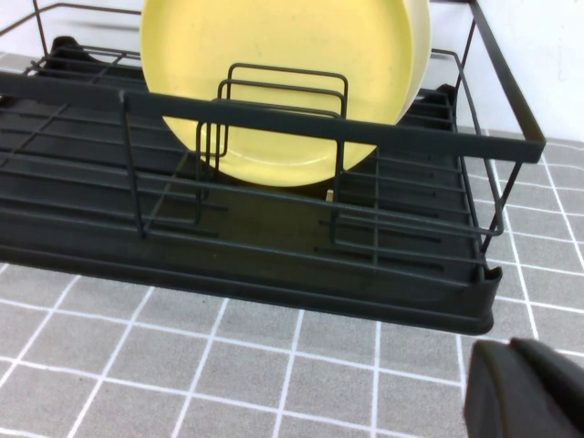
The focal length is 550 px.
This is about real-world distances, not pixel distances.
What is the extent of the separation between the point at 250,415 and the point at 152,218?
15.6 centimetres

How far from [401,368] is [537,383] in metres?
0.23

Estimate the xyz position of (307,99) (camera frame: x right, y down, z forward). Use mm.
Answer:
(12, -95, 397)

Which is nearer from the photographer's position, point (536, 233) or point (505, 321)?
point (505, 321)

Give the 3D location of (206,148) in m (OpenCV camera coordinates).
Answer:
(-0.062, -0.061, 0.411)

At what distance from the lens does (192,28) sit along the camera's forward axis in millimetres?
382

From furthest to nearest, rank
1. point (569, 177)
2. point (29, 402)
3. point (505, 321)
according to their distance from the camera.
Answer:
point (569, 177) > point (505, 321) > point (29, 402)

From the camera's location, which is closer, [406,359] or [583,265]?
[406,359]

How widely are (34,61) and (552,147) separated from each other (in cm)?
49.5

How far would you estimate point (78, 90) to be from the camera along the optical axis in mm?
272

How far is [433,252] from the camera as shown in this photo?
0.38 metres

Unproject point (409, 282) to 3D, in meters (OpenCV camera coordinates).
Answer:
(0.076, 0.033, 0.357)

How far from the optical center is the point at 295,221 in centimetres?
39.5

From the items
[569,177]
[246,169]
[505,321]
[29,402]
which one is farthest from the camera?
[569,177]

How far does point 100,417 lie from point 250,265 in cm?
12.7

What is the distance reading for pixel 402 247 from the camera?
38.0 cm

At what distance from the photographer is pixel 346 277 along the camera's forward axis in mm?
357

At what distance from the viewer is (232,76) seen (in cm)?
39.5

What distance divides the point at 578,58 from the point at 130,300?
449 millimetres

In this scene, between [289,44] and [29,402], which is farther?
[289,44]

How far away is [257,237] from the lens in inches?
14.91

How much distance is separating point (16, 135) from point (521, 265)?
0.40 meters

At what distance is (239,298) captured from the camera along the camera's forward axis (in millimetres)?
348
